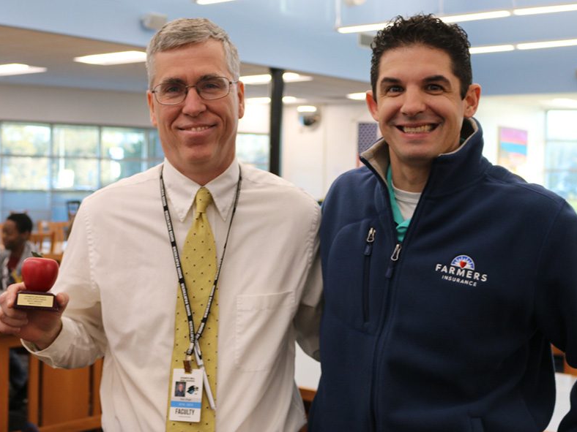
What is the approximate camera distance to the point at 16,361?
562 cm

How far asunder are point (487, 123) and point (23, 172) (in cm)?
992

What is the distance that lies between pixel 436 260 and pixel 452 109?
1.18ft

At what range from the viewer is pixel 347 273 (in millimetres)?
1861

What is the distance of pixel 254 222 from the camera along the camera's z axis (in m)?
2.05

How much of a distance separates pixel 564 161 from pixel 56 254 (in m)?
13.4

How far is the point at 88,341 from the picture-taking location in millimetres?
2058

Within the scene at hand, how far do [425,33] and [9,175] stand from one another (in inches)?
600

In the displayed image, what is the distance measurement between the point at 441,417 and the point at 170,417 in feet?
2.13

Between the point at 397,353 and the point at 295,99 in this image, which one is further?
the point at 295,99

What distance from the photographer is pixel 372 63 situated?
6.27ft

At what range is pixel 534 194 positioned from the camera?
1.70 metres

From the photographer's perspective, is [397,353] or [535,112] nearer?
[397,353]

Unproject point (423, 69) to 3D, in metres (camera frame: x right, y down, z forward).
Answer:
(0.32, -0.34, 1.77)

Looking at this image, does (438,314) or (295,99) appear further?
(295,99)

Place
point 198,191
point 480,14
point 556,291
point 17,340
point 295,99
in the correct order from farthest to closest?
point 295,99, point 480,14, point 17,340, point 198,191, point 556,291

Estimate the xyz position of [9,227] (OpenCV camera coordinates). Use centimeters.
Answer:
(-225, 9, 619)

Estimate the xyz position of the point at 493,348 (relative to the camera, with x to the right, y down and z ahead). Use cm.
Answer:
(46, 30, 169)

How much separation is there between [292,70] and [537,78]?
5835 millimetres

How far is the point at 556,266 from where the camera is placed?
165 centimetres

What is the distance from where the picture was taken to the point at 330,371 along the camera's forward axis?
6.13 ft

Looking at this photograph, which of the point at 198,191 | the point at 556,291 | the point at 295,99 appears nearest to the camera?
the point at 556,291

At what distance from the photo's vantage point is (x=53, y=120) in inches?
625
